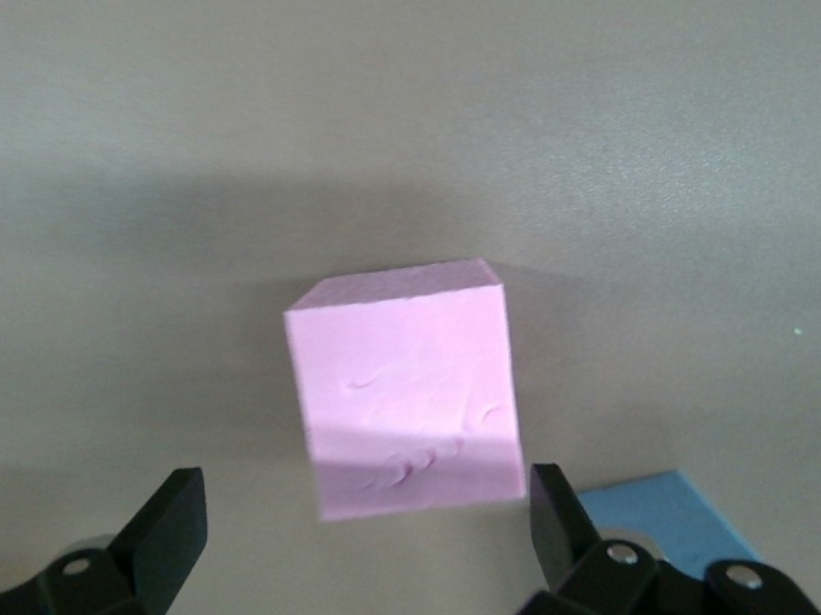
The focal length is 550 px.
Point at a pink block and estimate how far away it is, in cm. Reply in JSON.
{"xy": [404, 387], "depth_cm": 15.4}
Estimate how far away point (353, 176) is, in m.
0.204
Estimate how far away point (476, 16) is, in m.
0.195
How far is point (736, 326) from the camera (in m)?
0.208
